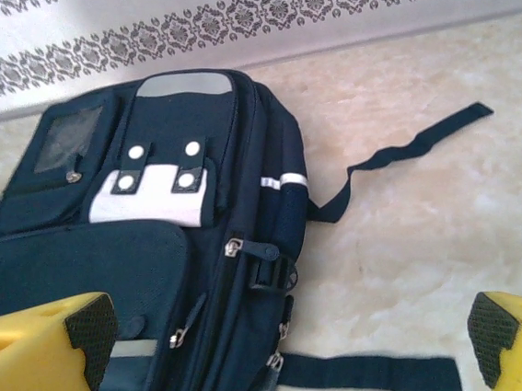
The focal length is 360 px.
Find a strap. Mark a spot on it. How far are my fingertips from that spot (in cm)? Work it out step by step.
Where the fingertips would meet: at (293, 310), depth: about 9.3 cm
Strap: at (359, 372), depth: about 27.7 cm
Ahead = object depth - fingertip depth = 27.7 - 9.3 = 18.4 cm
Right of the fingertips: about 5.2 cm
Down from the fingertips: about 11.8 cm
Total distance = sqrt(ahead^2 + right^2 + down^2) = sqrt(18.4^2 + 5.2^2 + 11.8^2) = 22.5 cm
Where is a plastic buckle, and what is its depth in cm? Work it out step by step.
Position in the image: (282, 271)
Edge pixels: (272, 261), (272, 292)
Span in the image = 292 - 261 = 31 px
True span: about 2.3 cm
Distance from the camera = focal length * true span / span in the image = 360 * 2.3 / 31 = 26.7 cm
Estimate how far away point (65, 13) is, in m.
0.599
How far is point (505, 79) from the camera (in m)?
0.447
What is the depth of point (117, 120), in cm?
39.0
